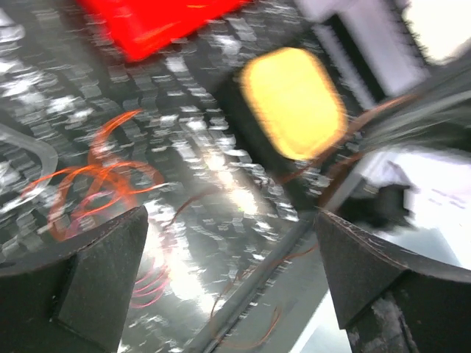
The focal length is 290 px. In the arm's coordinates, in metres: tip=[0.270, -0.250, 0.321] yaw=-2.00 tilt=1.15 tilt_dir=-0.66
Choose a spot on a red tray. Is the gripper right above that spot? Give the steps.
Red tray: pixel (143, 26)
Where the gripper would land: (135, 233)
Offset right in the picture: about -0.025 m (measured in the arm's xy plane; from this camera angle, the point appears right of the landing spot)
Offset up in the picture: about 0.316 m
Picture right, in the arm's axes = (cos(yaw), sin(yaw)) = (cos(-2.00), sin(-2.00)) = (-0.416, -0.909)
Picture up, in the arm's axes = (-sin(yaw), cos(yaw)) = (0.909, -0.416)
Move = offset right * picture right + offset up * picture up = -0.025 * (-0.416, -0.909) + 0.316 * (0.909, -0.416) = (0.298, -0.109) m
Target = tip + move = (0.270, -0.250) + (0.298, -0.109) = (0.568, -0.359) m
Length of the move = sqrt(0.298^2 + (-0.109)^2) = 0.317 m
Lined up (within 0.02 m)? 0.317 >= 0.02, so no
